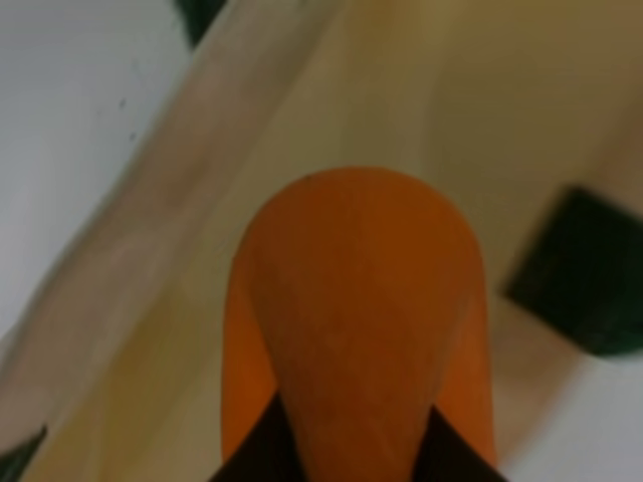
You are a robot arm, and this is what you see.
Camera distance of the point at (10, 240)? ~308 mm
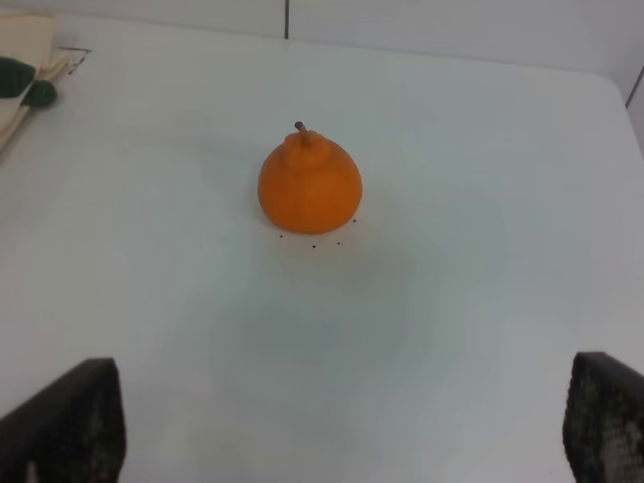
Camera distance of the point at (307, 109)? ~626 mm
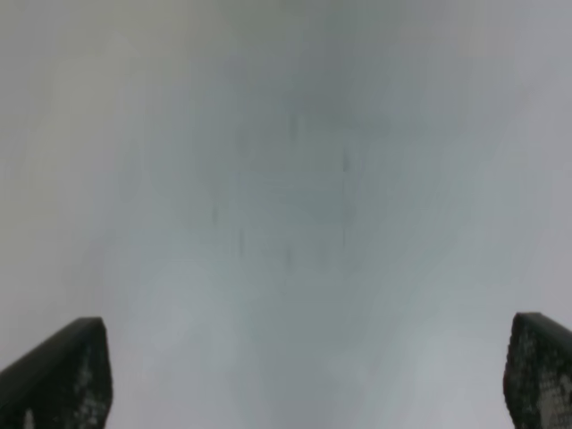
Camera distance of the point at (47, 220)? ~328 mm
